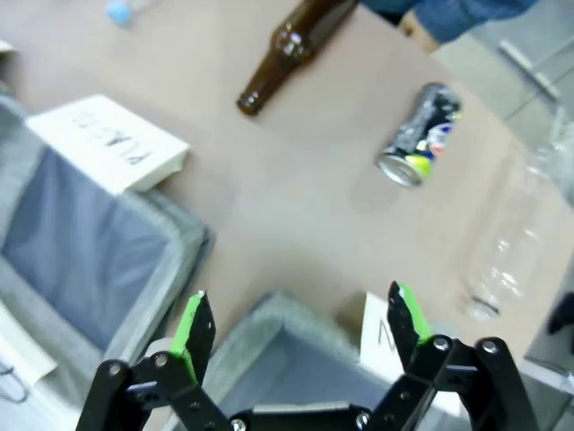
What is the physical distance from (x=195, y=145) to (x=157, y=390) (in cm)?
28.3

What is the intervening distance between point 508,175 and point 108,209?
1.603ft

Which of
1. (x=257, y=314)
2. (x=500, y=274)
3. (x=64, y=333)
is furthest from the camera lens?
(x=500, y=274)

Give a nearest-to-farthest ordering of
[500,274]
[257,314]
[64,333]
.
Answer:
[257,314], [64,333], [500,274]

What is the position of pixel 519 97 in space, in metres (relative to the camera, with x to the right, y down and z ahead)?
(1.232, -0.657, 1.341)

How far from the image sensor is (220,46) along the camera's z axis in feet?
1.10

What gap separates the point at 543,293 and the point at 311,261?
34.5 cm

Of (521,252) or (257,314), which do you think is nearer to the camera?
(257,314)

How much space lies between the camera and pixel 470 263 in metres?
0.35

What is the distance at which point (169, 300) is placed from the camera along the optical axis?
0.25 m

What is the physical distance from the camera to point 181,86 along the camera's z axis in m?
0.33

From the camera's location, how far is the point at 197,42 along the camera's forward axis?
334mm

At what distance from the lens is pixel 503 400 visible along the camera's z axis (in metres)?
0.07

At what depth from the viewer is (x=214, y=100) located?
0.33 metres

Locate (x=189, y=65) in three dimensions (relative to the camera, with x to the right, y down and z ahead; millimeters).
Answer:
(-111, -177, 332)

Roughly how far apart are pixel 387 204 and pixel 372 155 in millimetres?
55

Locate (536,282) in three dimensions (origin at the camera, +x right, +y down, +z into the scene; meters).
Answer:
(0.345, 0.084, 0.355)

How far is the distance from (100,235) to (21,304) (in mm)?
146

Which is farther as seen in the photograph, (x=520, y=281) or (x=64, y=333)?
(x=520, y=281)

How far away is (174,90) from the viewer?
33.1 cm

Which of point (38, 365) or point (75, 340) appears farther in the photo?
point (75, 340)

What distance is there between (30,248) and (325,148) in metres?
0.37

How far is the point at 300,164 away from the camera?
1.109 feet
